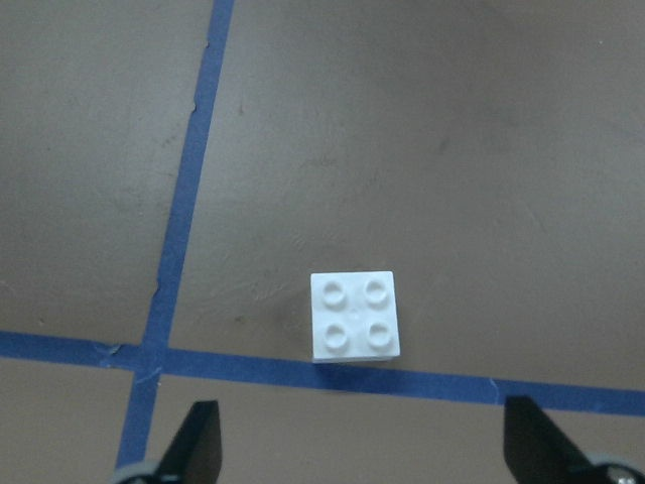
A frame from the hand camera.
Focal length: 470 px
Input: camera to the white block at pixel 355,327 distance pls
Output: 17.2 centimeters
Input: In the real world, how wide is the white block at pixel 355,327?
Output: 3.1 centimeters
